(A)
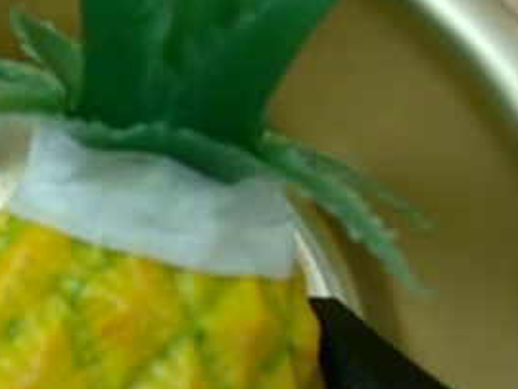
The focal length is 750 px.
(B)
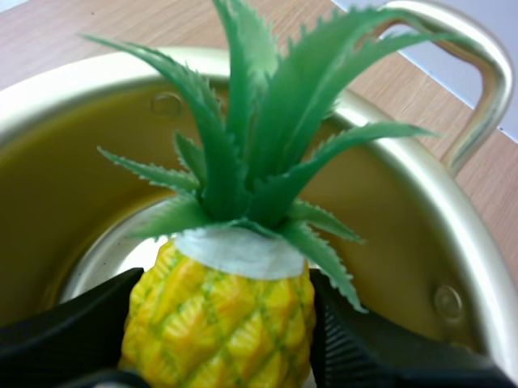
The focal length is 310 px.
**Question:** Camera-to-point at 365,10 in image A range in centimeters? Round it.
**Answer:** approx. 12 cm

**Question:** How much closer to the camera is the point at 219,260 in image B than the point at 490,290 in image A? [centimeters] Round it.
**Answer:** 5 cm

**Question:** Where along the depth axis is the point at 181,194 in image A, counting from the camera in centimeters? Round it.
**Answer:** approx. 9 cm

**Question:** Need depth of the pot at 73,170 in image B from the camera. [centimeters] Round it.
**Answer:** approx. 10 cm

